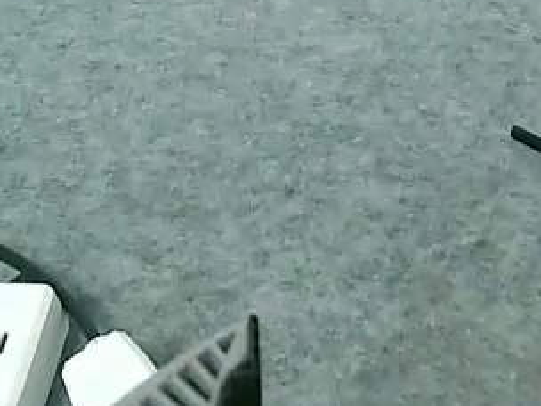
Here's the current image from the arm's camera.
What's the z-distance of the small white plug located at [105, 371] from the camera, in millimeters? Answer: Maybe 203 millimeters.
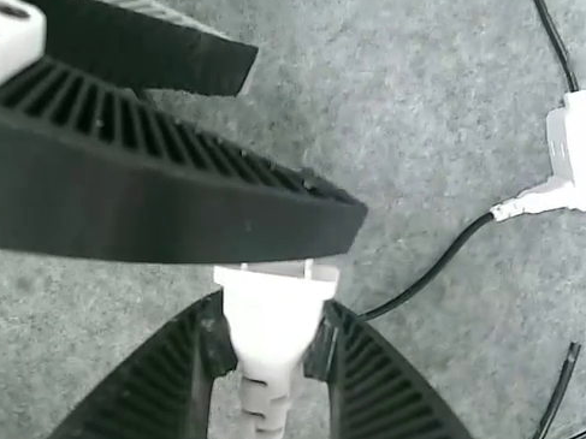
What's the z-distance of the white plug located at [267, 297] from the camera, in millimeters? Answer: Maybe 110 millimeters.
